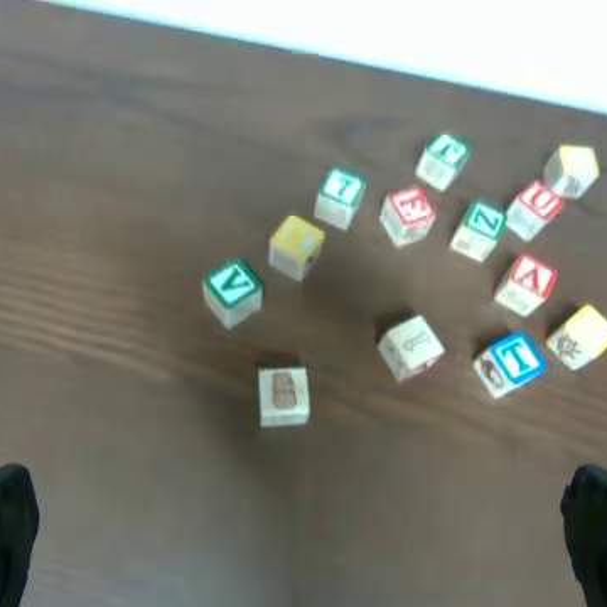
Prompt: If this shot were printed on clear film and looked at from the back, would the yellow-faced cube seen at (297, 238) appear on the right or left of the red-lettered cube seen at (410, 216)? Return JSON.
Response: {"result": "right"}

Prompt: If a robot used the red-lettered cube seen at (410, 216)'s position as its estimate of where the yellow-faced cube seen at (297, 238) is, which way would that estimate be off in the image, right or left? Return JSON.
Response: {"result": "right"}

